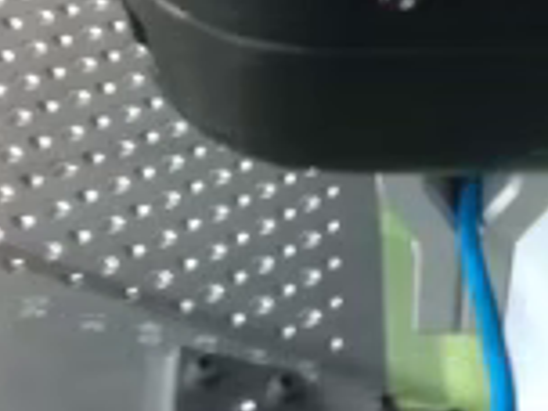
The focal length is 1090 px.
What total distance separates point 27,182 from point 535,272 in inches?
8.91

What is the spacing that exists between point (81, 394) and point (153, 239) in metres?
0.075

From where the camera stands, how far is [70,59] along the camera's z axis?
462 millimetres

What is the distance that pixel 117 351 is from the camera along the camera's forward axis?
0.379 metres

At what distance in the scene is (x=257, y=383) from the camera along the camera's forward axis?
38.6 cm

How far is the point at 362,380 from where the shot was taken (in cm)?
41.1

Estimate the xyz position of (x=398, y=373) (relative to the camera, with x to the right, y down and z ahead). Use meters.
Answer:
(0.048, 0.065, 0.420)

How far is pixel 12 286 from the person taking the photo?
0.381 metres

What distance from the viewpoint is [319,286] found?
43.3 centimetres

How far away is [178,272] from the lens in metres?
0.411

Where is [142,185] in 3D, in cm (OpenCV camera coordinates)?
(-5.1, -0.8, 43.2)

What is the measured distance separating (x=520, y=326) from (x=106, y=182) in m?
0.184

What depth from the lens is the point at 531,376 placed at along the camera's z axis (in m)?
0.448

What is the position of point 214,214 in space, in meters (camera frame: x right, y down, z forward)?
(-0.023, 0.004, 0.439)

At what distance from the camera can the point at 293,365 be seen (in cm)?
40.3
